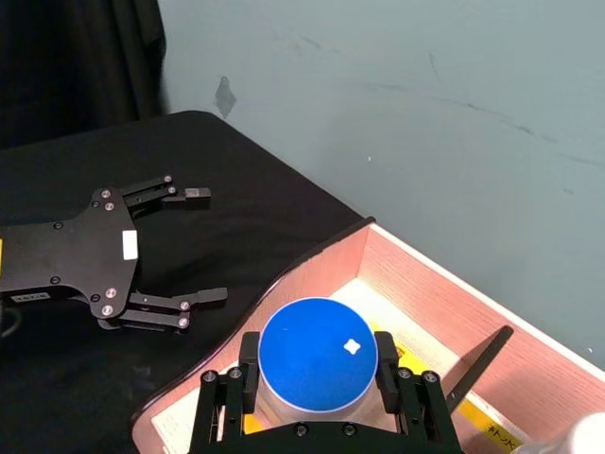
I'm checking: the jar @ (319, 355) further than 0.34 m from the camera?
no
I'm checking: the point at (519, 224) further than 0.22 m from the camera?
yes
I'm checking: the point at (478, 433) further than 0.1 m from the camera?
yes
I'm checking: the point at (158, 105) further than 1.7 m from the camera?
no
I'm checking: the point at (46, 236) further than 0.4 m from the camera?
no
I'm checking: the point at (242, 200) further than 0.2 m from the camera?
yes
